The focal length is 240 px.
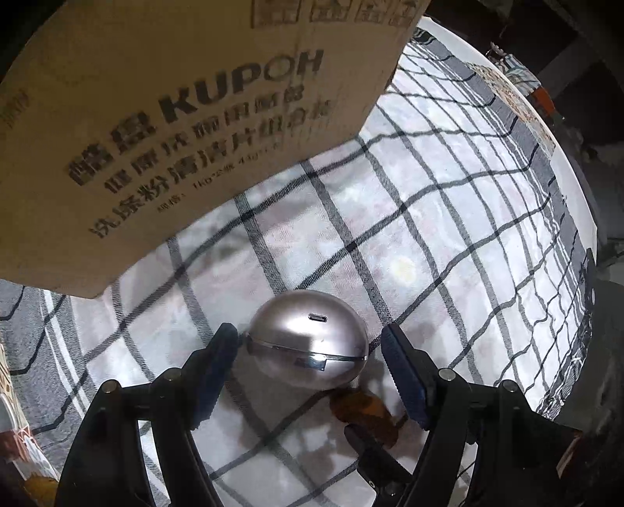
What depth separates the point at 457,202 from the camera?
0.17 meters

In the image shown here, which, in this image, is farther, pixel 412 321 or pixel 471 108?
pixel 471 108

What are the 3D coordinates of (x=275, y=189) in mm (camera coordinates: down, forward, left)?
(-50, 150, 22)

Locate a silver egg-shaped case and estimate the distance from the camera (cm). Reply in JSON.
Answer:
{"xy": [308, 339], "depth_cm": 10.7}

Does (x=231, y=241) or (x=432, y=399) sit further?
(x=231, y=241)

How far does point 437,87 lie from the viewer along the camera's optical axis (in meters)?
0.22

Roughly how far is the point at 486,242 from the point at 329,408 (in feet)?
0.61

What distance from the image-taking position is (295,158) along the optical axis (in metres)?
0.14

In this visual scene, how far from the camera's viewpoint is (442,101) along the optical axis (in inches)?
8.40

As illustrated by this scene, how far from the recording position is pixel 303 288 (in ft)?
0.46

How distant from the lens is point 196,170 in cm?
9.4

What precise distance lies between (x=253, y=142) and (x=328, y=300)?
8.6cm

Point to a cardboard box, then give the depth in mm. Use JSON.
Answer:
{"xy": [176, 117], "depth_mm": 60}

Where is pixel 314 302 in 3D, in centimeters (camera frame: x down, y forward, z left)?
(1.8, 11.6, -0.2)

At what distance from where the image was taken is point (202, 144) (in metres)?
0.08

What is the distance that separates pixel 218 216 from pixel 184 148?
0.07 meters

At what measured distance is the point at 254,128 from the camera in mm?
93

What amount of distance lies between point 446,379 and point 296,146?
0.456 ft

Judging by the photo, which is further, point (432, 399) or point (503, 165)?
point (503, 165)
